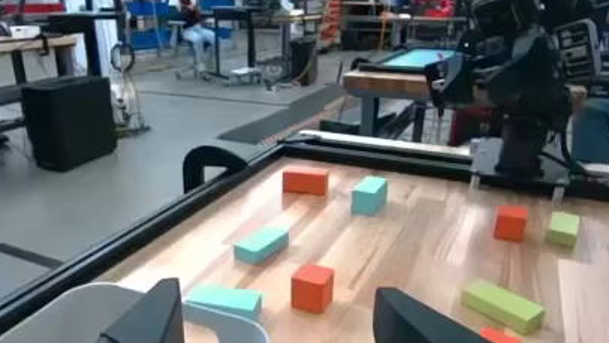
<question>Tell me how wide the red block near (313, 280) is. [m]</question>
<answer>~0.035 m</answer>
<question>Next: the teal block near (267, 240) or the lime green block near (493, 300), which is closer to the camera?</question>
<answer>The lime green block</answer>
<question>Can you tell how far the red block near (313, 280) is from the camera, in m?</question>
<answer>~0.414 m</answer>
